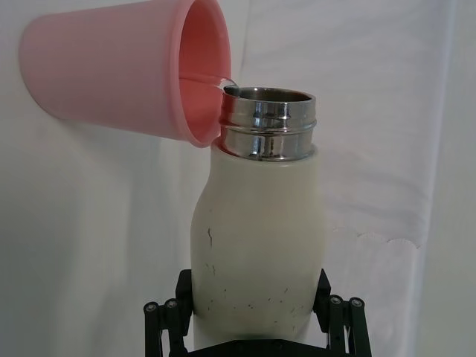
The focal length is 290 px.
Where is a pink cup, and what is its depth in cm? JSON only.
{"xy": [103, 66], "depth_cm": 11.6}
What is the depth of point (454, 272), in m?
0.412
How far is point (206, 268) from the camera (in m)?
0.131
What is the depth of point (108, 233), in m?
0.206
